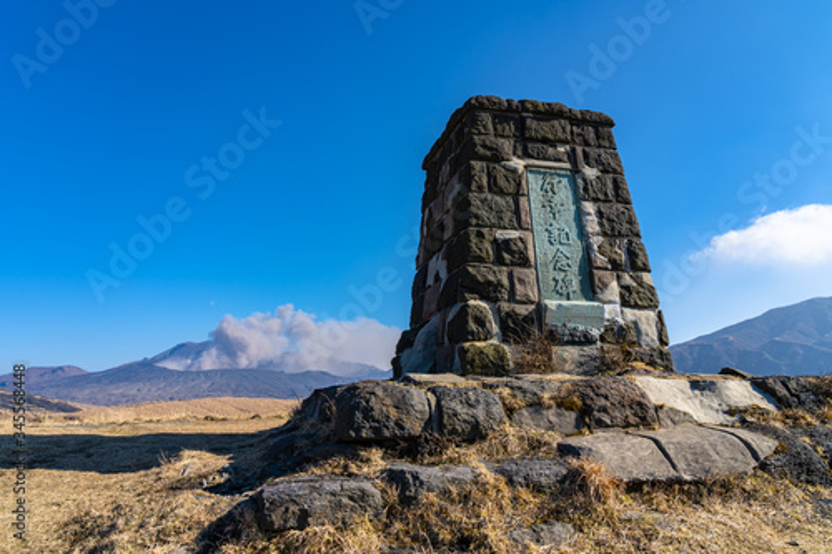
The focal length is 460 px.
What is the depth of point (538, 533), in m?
2.369
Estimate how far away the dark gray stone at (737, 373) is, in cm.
472.3
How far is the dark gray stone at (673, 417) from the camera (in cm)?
369.0
